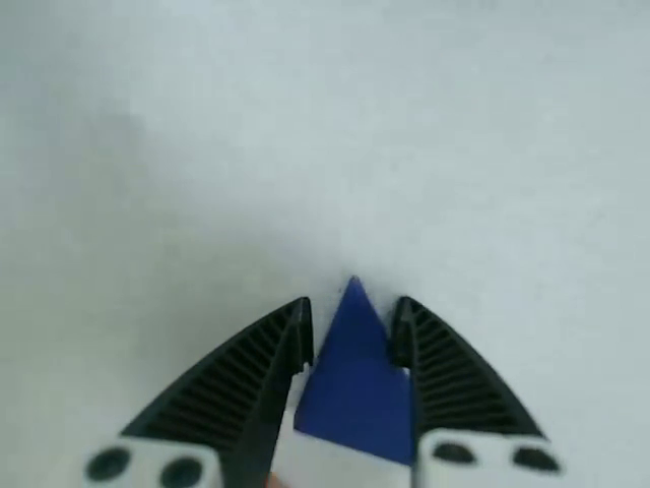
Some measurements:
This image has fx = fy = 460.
**Question:** In three-dimensional space, how far apart are pixel x=594, y=199 and pixel x=7, y=296? Round it. Answer in a sentence.
**Answer:** I'd say 14 centimetres.

**Question:** Is pixel x=40, y=436 or is pixel x=529, y=52 the farther one from the camera? Answer in a sentence.
**Answer:** Pixel x=40, y=436 is farther.

**Question:** Compute the depth of pixel x=7, y=296 in camera coordinates. Round it. Tell me briefly.
**Answer:** Around 12 centimetres.

**Question:** Pixel x=472, y=101 closer than 5.9 centimetres to the lens? Answer yes or no.
**Answer:** No

